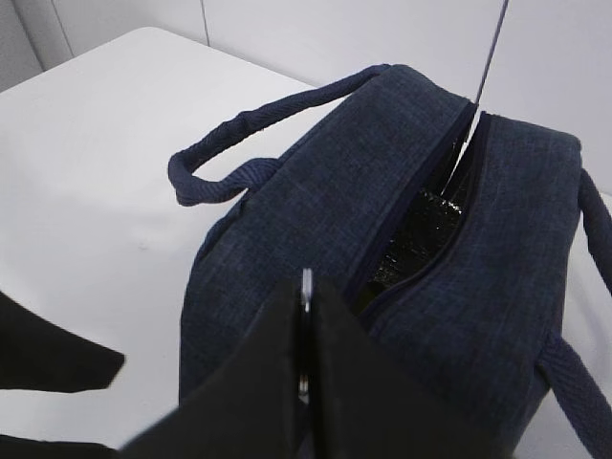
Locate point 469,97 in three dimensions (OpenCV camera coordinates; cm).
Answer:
(17.2, -12.2, 50.1)

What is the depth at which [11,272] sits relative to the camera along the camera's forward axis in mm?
410

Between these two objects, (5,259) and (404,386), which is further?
(5,259)

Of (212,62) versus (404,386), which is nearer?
(404,386)

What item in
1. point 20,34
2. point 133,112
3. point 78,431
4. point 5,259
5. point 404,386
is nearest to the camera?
point 404,386

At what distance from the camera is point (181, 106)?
23.15 inches

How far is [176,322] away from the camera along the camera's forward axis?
1.202 ft

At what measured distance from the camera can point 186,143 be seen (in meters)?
0.533

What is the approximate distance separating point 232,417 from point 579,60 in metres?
0.458

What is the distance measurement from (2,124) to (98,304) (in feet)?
1.078

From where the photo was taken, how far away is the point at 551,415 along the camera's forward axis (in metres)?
0.309

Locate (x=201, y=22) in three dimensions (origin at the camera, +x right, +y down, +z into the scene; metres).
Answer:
(-0.160, -0.285, 0.709)

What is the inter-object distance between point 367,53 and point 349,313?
503 mm

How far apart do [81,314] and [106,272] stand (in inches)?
1.63

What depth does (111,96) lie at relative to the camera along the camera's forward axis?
60.8 centimetres

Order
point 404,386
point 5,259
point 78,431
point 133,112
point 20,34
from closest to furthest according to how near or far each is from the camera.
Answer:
point 404,386
point 78,431
point 5,259
point 133,112
point 20,34

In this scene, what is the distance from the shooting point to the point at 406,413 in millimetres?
65

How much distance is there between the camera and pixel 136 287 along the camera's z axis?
0.392 m

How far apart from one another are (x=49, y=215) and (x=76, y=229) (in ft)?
0.126

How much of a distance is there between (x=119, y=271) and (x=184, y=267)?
0.056 meters

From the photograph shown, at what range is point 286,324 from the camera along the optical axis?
92 millimetres

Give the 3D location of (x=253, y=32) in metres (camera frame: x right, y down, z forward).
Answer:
(-0.075, -0.248, 0.651)
